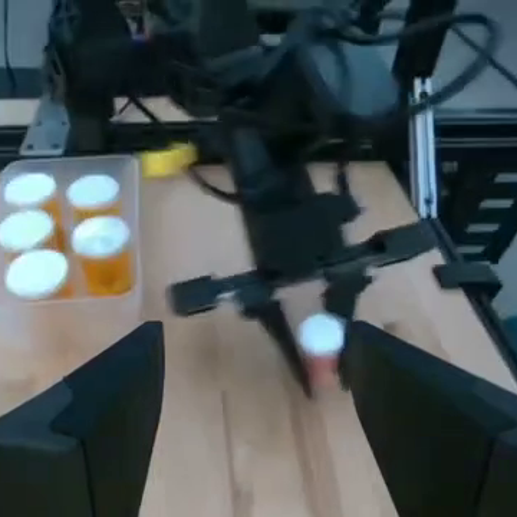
1. how much further does the gripper need to advance to be level with the round white cap seen at <36, 272>
Answer in cm. Digits only.
21.8
2. Is the round white cap seen at <36, 272> positioned to the left or right of the gripper in this frame?
left
